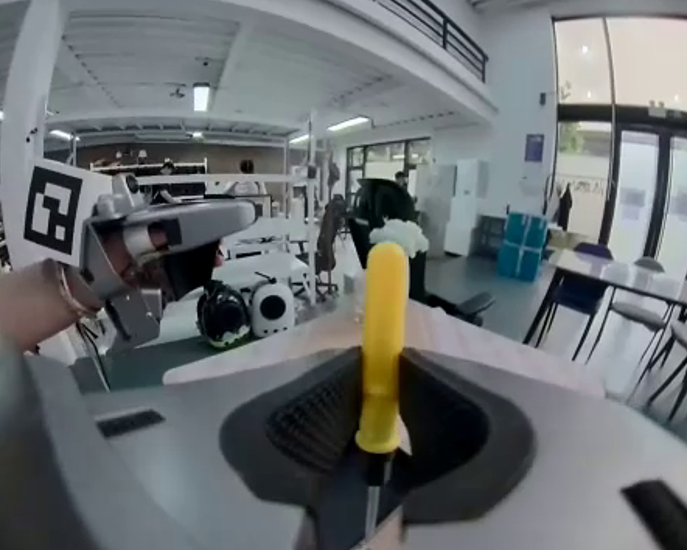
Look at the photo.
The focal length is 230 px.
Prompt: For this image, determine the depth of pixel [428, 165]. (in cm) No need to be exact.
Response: roughly 394 cm

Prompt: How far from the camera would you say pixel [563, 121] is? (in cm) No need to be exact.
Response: roughly 215 cm

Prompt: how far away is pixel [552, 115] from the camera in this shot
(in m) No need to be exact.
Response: roughly 2.16 m

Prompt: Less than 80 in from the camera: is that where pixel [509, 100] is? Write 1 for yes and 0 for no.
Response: 0

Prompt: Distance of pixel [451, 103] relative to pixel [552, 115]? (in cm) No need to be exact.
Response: roughly 174 cm

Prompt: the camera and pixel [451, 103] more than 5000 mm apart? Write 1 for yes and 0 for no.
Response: 0

